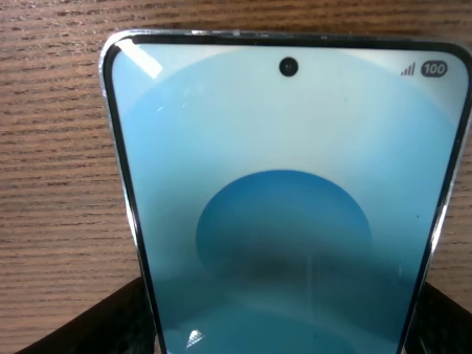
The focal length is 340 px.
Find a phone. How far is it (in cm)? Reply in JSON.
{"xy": [290, 133], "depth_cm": 6.7}
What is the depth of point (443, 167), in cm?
7.0
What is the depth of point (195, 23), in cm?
6.8
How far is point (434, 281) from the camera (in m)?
0.099
